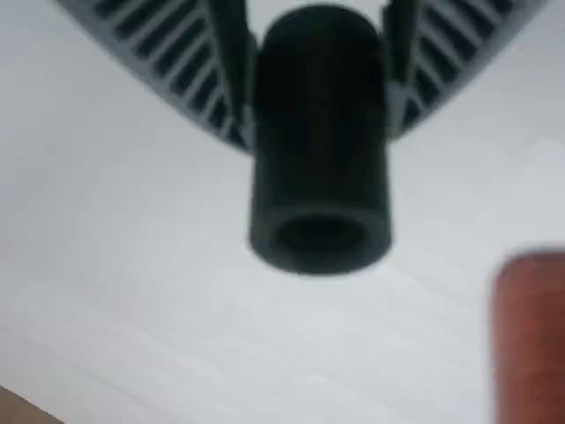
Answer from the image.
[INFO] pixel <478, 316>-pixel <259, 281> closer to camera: pixel <478, 316>
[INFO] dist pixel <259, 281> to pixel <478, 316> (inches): 5.2
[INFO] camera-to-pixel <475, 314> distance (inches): 9.0
